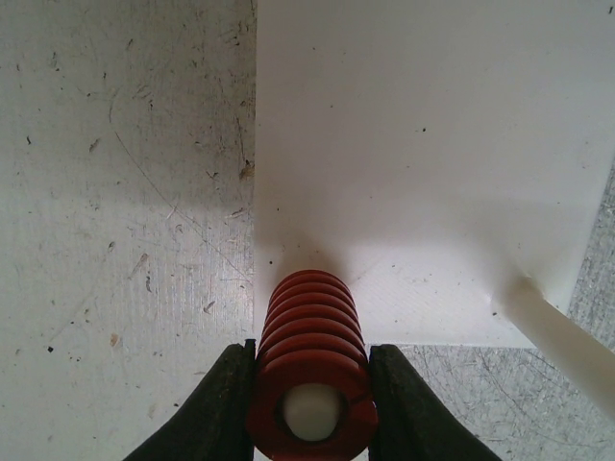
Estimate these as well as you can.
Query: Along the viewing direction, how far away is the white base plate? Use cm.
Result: about 12.3 cm
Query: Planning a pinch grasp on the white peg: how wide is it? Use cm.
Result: about 1.2 cm
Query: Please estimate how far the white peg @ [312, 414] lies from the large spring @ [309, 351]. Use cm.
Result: about 1.3 cm
